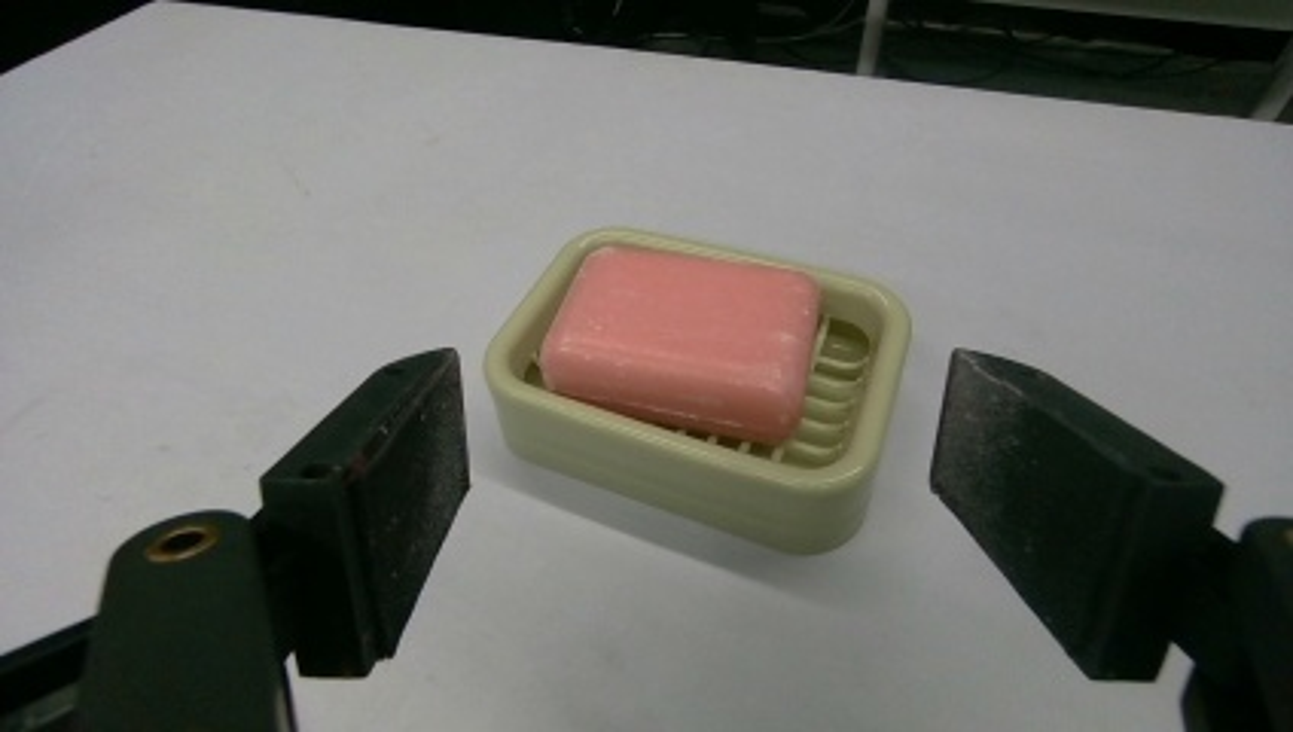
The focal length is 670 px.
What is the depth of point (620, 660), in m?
0.176
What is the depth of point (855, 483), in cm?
17.0
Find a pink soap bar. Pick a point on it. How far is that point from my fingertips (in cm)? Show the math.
Where the fingertips would meet: pixel (697, 404), depth ≈ 11.2 cm
Pink soap bar: pixel (681, 340), depth ≈ 18.7 cm
Ahead = object depth - fingertip depth = 18.7 - 11.2 = 7.5 cm
Right of the fingertips ≈ 0.1 cm
Down from the fingertips ≈ -1.4 cm
Straight-line distance = √(ahead² + right² + down²) = √(7.5² + 0.1² + (-1.4)²) = 7.6 cm
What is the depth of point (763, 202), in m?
0.298
